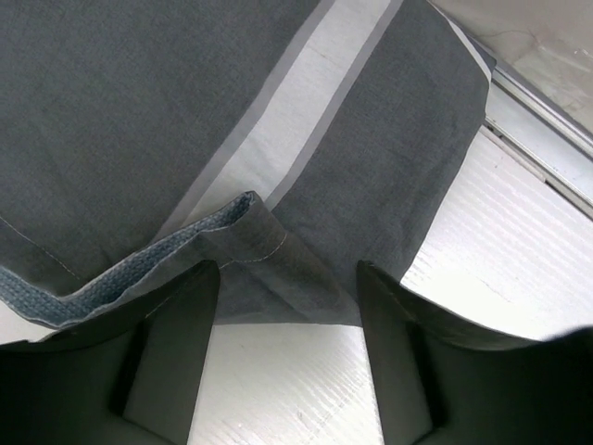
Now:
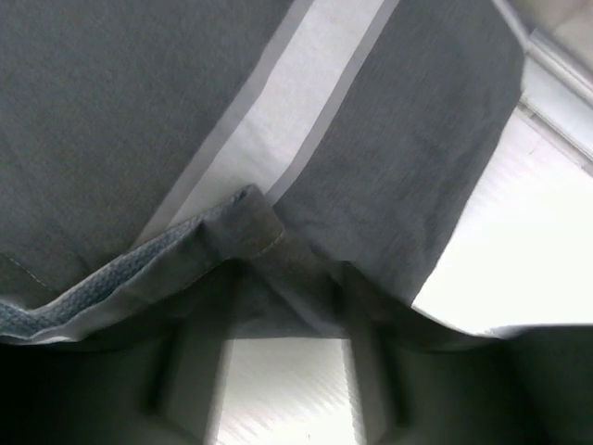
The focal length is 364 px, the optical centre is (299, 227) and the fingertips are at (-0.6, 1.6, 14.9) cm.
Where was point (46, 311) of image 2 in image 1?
[73, 298]
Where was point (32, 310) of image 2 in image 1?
[62, 297]
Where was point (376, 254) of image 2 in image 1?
[361, 252]
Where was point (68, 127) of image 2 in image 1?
[100, 142]
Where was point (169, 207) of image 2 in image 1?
[183, 208]
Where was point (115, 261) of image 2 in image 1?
[129, 258]
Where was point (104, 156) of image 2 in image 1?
[130, 166]
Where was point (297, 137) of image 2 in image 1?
[293, 152]
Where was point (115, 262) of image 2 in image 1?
[129, 259]
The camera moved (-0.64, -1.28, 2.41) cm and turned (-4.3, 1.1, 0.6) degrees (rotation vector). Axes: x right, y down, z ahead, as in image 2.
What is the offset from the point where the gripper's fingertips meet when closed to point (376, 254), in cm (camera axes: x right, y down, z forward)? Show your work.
In image 1: (361, 252)
Lens distortion: small
Without the rotation = (361, 252) rotated by (4.3, -1.1, -0.6) degrees = (354, 224)
Shift in y = 224 - 254 = -30 px
Pixels from centre = 224 - 227 = -3 px
Depth = (focal length × move down - pixels from centre × move ahead) / shift = (364 × (-1.28) - (-3) × 2.41) / (-30) = (-465.92 - (-7.23)) / (-30) = -458.69 / (-30) = 15.3 cm
Right of the camera = (x - centre x) × depth / focal length = (376 - 299) × 15.3 / 364 = 3.2 cm
Down from the camera = (y - centre y) × depth / focal length = (254 - 227) × 15.3 / 364 = 1.1 cm
Offset = (right, down, depth) - fingertips = (3.2, 1.1, 15.3) - (-0.6, 1.6, 14.9) = (3.8, -0.5, 0.4) cm
Would closing now pinch that exact spot? maybe
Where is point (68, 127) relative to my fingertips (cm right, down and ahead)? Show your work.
In image 1: (100, 142)
Lens distortion: small
Without the rotation = (100, 142) rotated by (4.3, -1.1, -0.6) degrees = (86, 114)
Shift in x = 86 - 68 = 18 px
Pixels from centre = 86 - 299 = -213 px
Depth = (focal length × move right - pixels from centre × move ahead) / shift = (364 × (-0.64) - (-213) × 2.41) / 18 = (-232.96 - (-513.33)) / 18 = 280.37 / 18 = 15.6 cm
Right of the camera ≈ -10.0 cm
Down from the camera ≈ -4.4 cm
Offset = (right, down, depth) - fingertips = (-10.0, -4.4, 15.6) - (-0.6, 1.6, 14.9) = (-9.4, -6.0, 0.7) cm
Would closing now pinch that exact spot? no
